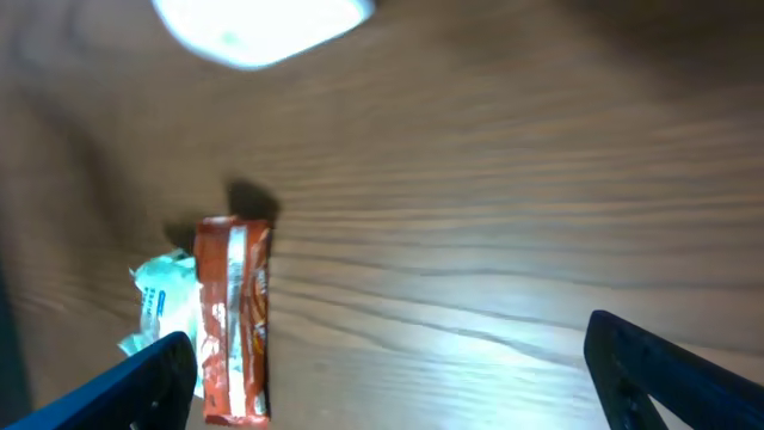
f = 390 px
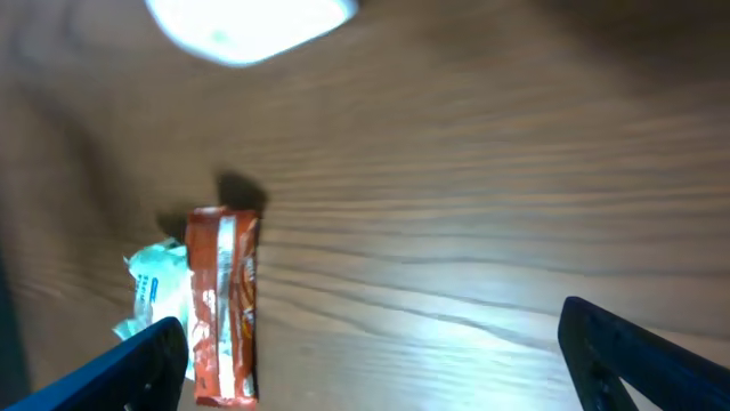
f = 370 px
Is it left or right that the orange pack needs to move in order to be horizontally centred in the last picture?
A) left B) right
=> B) right
